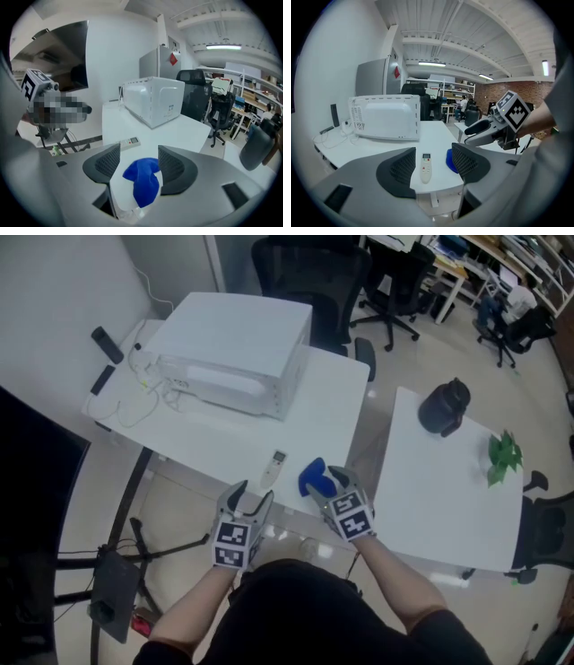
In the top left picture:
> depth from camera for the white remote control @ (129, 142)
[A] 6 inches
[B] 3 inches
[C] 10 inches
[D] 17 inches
[C] 10 inches
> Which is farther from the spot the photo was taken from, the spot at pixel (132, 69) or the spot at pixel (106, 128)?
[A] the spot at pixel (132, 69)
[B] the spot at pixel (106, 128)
[A] the spot at pixel (132, 69)
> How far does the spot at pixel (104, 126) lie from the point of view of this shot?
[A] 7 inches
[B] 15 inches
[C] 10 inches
[B] 15 inches
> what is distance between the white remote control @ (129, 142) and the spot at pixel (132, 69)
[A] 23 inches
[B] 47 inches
[B] 47 inches
